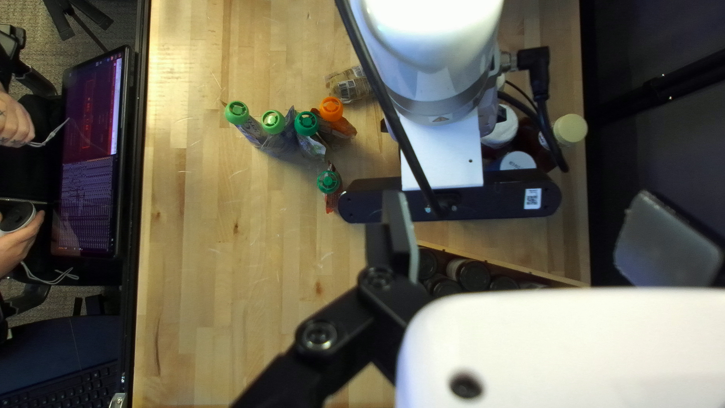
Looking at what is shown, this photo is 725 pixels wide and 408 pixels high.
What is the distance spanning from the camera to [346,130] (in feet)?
1.91

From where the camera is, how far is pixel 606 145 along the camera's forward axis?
0.87m

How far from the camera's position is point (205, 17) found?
0.70m

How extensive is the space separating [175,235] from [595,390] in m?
0.70

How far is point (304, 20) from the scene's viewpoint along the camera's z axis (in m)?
0.70

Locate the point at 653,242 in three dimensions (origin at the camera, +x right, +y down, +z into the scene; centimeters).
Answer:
(10.5, 1.6, 13.9)

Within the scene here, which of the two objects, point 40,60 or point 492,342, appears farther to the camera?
point 40,60

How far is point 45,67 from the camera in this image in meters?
1.58

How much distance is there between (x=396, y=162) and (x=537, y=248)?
0.28 metres

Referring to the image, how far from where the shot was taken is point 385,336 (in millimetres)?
114

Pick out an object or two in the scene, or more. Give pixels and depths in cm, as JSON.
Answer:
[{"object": "screen", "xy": [91, 151], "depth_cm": 70.9}]

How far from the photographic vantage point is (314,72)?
69.8 cm

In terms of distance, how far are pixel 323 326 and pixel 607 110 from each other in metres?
0.97

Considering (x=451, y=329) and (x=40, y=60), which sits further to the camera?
(x=40, y=60)

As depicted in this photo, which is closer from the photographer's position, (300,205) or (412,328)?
(412,328)

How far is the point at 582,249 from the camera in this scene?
0.68 m

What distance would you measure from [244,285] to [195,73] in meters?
0.38

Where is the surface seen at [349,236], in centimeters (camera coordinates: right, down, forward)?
(-0.8, 6.6, 67.6)
